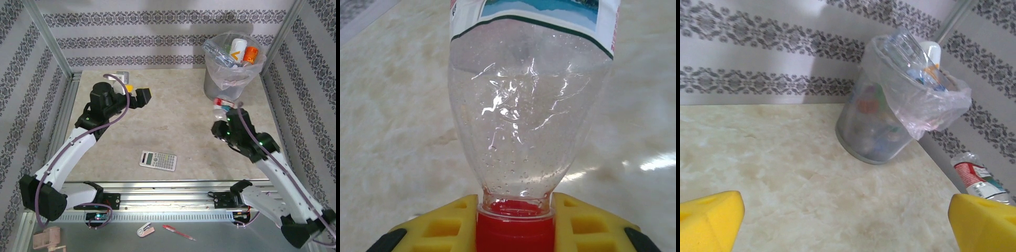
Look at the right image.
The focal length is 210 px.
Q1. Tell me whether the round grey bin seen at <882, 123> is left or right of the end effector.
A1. It's right for the round grey bin seen at <882, 123>.

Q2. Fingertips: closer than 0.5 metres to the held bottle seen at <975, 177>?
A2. Yes.

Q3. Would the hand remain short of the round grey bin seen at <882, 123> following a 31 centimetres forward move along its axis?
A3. Yes.

